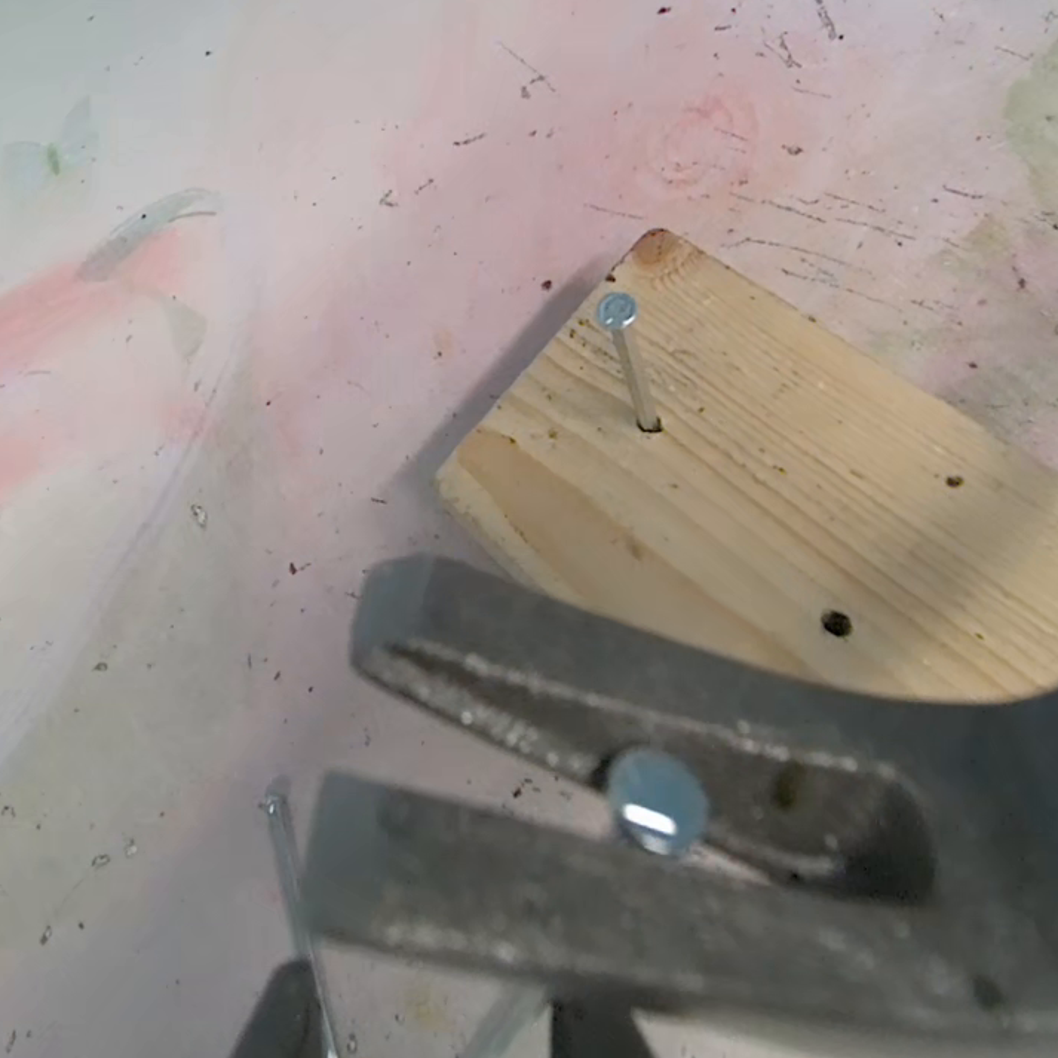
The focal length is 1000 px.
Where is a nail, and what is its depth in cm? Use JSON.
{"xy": [619, 310], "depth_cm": 22.1}
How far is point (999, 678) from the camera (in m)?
0.171
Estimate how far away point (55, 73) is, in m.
0.388
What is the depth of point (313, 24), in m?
0.354
